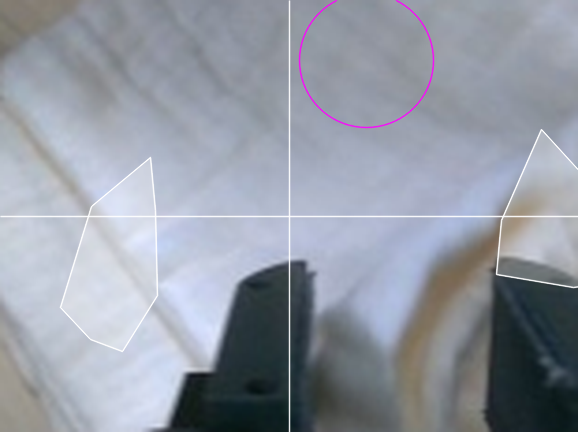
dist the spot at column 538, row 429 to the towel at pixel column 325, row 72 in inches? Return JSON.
{"answer_in": 4.4}
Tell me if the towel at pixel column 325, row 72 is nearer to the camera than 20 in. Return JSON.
{"answer": true}
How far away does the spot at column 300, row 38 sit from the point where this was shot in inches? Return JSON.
{"answer_in": 7.2}
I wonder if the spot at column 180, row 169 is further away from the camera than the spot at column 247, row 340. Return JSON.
{"answer": true}
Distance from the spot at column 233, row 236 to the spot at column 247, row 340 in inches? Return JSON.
{"answer_in": 2.8}
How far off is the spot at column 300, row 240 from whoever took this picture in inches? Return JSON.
{"answer_in": 5.7}
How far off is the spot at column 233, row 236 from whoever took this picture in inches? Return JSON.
{"answer_in": 5.9}
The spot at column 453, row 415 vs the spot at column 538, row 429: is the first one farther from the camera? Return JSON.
{"answer": true}
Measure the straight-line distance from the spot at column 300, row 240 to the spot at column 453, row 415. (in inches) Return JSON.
{"answer_in": 1.9}
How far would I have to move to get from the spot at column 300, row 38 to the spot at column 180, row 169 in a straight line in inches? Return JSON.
{"answer_in": 1.6}
